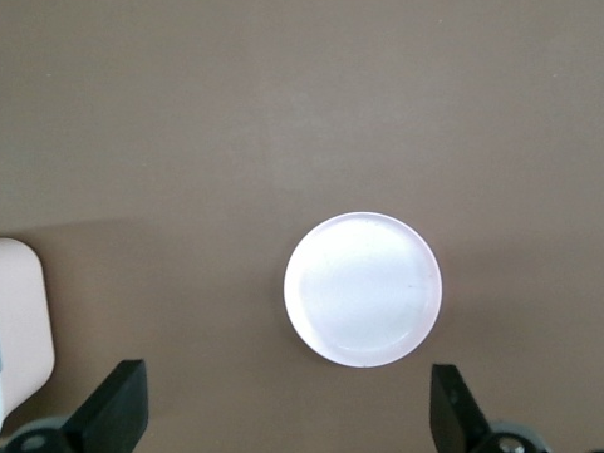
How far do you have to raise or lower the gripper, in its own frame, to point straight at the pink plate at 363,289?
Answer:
Down: 0.098 m.
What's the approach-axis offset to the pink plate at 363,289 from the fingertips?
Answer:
0.417 m.
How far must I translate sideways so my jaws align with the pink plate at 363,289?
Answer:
Right: 0.060 m.
